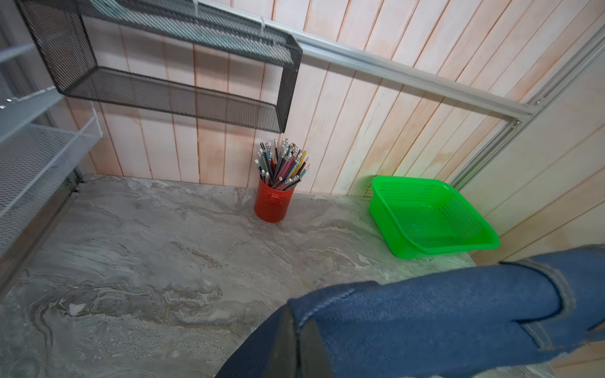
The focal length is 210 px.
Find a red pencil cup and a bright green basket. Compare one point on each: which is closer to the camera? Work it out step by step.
Red pencil cup: pixel (272, 202), depth ≈ 52.0 cm
Bright green basket: pixel (429, 222), depth ≈ 74.9 cm
Comparison: 52.0 < 74.9
Closer: red pencil cup
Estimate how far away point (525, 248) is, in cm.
63.5
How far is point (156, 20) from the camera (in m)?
0.269
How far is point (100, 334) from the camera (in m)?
0.336
